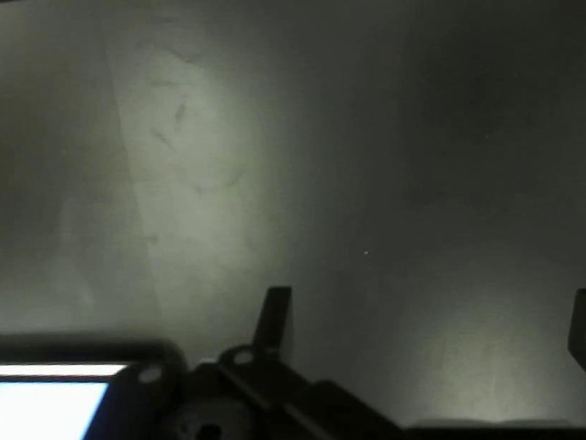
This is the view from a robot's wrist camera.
1. Estimate the camera's range to pixel x=430, y=112. Use millimetres. Digits only.
380
2. How far does the camera sit from pixel x=5, y=235, in millimetres? Digits only.
539
3. Could you work out the distance between pixel x=357, y=241 and pixel x=307, y=317, in millimetres? Digits only.
88
4. Looking at this photo, what's the depth of pixel x=148, y=67, in millimetres? Digits only.
439
5. checking depth order, pixel x=476, y=9 or pixel x=357, y=241 nearer the camera?
pixel x=476, y=9
